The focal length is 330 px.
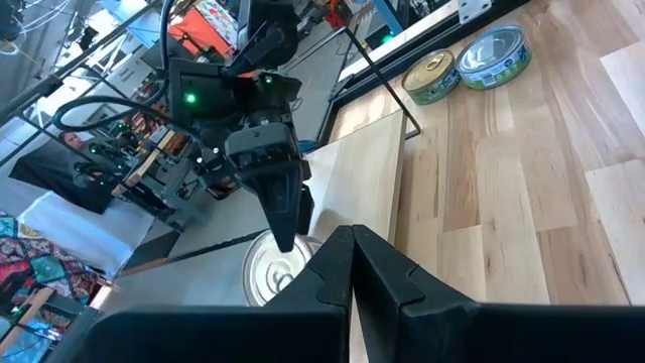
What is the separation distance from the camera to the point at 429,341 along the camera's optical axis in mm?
48

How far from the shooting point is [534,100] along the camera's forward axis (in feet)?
1.176

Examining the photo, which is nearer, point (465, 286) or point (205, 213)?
point (465, 286)

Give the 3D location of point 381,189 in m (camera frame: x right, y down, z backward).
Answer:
(0.065, 0.005, -0.375)

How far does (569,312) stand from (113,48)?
15.478 ft

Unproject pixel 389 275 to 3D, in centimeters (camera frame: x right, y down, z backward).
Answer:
(1.4, 2.0, -7.0)

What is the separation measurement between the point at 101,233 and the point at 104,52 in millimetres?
2280

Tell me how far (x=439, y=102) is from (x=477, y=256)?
265 millimetres

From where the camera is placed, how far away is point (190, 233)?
11.892 ft

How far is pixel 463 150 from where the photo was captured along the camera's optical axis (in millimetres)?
386

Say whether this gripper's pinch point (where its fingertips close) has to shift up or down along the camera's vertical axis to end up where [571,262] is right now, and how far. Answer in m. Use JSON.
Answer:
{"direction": "down", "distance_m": 0.038}

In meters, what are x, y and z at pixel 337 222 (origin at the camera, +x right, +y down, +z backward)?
(0.015, 0.045, -0.393)

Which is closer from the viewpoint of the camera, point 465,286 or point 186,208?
point 465,286

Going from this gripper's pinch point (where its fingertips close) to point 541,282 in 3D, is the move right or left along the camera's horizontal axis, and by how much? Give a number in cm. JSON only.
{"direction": "right", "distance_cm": 15.3}

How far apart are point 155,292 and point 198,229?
2.415 ft

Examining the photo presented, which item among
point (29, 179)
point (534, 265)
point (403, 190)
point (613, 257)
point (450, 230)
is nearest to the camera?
point (613, 257)

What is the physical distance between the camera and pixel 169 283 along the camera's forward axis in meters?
3.094

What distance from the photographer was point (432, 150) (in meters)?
0.421

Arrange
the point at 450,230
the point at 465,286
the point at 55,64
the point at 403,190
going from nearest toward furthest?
the point at 465,286 < the point at 450,230 < the point at 403,190 < the point at 55,64

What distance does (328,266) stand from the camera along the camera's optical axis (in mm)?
74

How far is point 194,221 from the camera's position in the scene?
379.8cm

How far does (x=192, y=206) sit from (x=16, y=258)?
2130mm

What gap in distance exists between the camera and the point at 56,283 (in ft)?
12.712

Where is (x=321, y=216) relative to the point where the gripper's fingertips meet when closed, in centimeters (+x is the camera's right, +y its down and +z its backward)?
(-1.4, 2.2, -31.6)

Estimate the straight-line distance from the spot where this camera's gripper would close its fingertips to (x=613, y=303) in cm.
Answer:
21.1

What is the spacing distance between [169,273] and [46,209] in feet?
6.730

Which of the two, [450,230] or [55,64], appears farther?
[55,64]
